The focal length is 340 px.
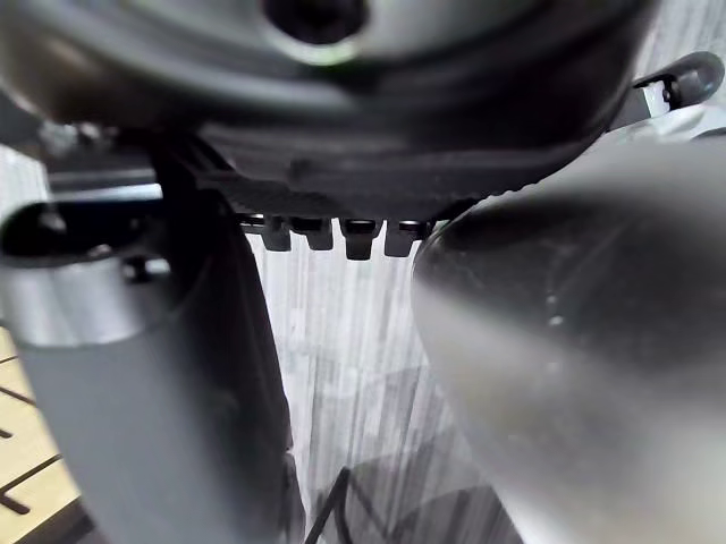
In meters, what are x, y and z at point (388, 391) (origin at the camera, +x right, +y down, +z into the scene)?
(0.048, 0.279, 0.829)

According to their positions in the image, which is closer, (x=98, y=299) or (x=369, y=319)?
(x=98, y=299)

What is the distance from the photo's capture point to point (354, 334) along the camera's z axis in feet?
2.683

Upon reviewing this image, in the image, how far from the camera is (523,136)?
5.4 cm

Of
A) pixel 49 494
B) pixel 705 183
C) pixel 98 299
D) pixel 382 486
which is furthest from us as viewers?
pixel 382 486

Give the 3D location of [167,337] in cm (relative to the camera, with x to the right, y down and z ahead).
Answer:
(-2.9, 0.9, 4.9)

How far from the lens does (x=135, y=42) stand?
39mm

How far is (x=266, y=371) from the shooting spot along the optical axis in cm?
7.0

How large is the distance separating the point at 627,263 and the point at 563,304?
0.50 inches

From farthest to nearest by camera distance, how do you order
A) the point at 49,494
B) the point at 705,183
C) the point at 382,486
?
the point at 382,486
the point at 49,494
the point at 705,183

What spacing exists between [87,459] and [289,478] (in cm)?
4.2

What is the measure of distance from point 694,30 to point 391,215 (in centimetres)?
67.1

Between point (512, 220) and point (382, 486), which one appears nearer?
point (512, 220)

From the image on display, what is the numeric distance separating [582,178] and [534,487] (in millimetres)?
67

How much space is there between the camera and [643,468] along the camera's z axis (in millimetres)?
50

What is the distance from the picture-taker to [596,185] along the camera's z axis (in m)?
0.076

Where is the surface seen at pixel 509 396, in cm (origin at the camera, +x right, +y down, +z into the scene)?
(2.8, 2.4, 6.8)

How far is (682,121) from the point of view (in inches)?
4.96

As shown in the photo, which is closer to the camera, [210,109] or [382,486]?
[210,109]

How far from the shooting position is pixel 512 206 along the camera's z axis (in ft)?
0.280

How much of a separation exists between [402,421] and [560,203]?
84.6 centimetres

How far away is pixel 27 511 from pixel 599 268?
0.776 metres

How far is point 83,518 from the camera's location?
59.6cm
